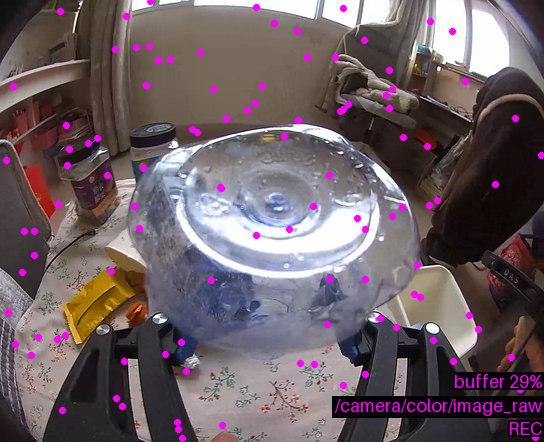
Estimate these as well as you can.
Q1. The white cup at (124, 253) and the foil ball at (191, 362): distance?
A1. 17.1 centimeters.

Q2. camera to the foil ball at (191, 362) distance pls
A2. 19.0 centimeters.

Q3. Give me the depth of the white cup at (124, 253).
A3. 24.3 centimeters.

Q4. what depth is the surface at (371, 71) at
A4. 102.8 centimeters.

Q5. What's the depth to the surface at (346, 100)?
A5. 120.3 centimeters.

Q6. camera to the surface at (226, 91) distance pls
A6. 127.0 centimeters.

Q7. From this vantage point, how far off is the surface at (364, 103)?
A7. 102.4 centimeters.

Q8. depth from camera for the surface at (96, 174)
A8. 28.7 centimeters.

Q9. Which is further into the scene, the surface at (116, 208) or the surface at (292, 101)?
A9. The surface at (292, 101).

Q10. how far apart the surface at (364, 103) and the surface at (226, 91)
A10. 94.6 centimeters.

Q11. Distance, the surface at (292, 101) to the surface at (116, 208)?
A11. 149.1 centimeters.

